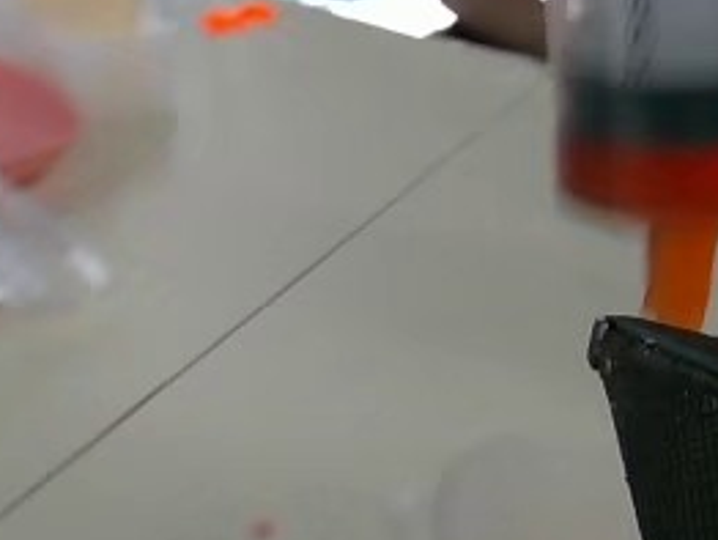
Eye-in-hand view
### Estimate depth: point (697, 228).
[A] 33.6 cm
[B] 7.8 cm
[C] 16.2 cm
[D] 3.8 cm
[C]

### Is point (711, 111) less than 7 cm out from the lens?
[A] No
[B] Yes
[A]

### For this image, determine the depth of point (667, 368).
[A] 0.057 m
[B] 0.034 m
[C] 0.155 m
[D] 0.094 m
[D]

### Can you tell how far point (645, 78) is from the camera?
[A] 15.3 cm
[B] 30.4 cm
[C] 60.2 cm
[A]

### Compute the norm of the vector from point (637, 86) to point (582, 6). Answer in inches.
0.5 in

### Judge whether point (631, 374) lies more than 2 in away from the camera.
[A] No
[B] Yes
[B]

